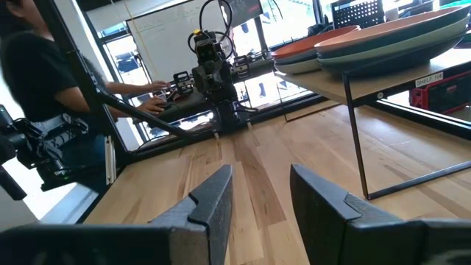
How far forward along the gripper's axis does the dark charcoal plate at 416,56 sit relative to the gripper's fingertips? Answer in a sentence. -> The dark charcoal plate at 416,56 lies ahead of the gripper tips, along the gripper axis, by 0.215 m.
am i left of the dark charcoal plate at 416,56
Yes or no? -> Yes
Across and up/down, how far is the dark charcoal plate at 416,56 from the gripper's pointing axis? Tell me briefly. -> It's 0.209 m to the right and 0.042 m up.
